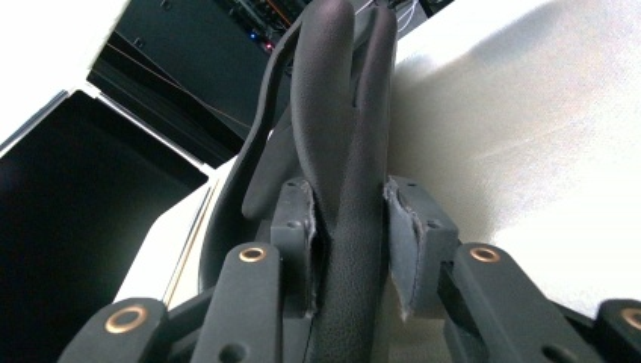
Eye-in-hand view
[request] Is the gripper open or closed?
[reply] Closed on an object.
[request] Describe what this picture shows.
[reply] A dark grey gripper pinches a black, leathery-textured item with curved, strap-like parts above a pale surface, with dark equipment in the background.
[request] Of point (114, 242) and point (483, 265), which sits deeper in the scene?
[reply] point (114, 242)
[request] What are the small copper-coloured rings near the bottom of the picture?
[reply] They are round metal fittings at the joints of the gripper's linkages.
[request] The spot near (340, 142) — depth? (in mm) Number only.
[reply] 114
